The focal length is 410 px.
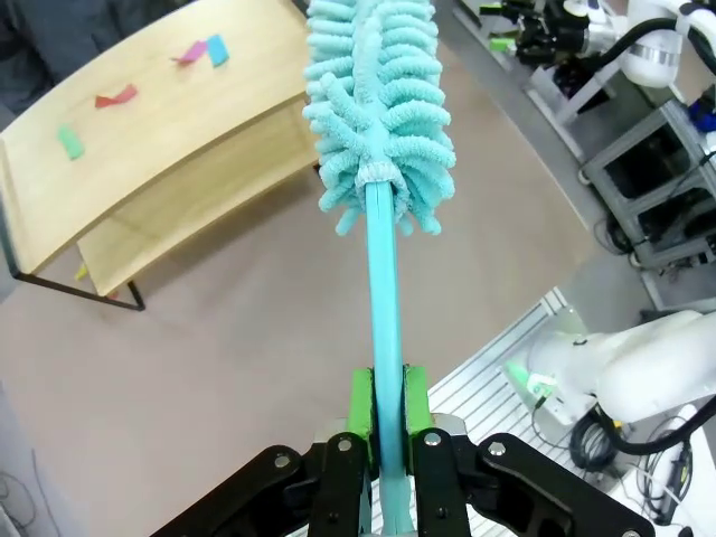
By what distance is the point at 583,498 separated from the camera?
7.1cm

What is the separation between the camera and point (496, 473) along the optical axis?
3.48 inches

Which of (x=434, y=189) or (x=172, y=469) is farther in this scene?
(x=172, y=469)

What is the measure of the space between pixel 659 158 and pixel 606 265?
0.723 metres

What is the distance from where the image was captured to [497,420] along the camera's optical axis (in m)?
0.829

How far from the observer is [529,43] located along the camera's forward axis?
0.525 m

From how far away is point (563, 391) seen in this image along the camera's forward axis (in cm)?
76.2

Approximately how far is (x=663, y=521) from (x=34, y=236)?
136.4 cm

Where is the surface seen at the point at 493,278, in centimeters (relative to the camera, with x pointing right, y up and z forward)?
(24.7, -0.5, 72.9)

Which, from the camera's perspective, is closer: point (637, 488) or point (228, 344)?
point (228, 344)

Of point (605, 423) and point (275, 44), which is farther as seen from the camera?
point (605, 423)

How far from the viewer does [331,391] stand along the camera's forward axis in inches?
25.98

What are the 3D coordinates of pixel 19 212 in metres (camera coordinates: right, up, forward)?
(-0.362, 0.067, 0.317)

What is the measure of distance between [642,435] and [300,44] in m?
1.208

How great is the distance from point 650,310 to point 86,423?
2.415 metres

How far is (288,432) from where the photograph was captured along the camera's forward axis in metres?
0.639

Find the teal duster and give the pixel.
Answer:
(380,101)

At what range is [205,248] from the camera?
2.215 ft
